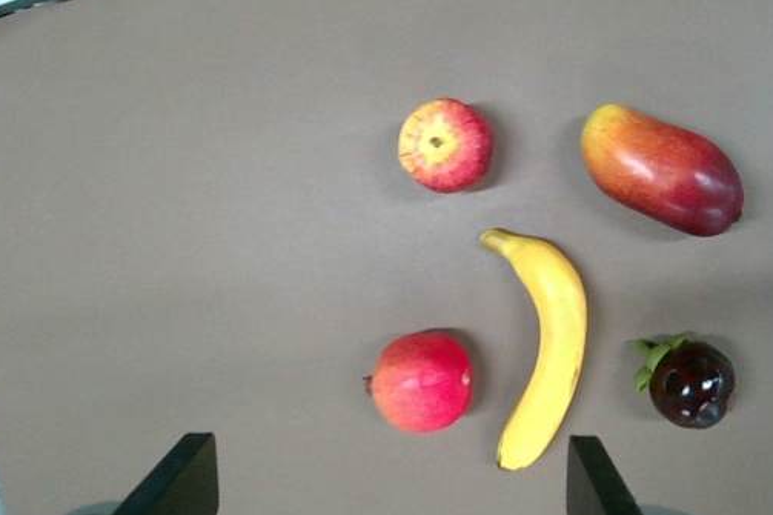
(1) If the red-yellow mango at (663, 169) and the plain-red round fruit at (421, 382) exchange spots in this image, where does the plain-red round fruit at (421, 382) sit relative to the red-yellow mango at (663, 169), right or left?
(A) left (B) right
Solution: B
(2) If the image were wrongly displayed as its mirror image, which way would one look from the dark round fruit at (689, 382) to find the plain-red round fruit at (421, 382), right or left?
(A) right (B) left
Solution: A
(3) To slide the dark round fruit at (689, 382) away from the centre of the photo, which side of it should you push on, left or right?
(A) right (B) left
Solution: B
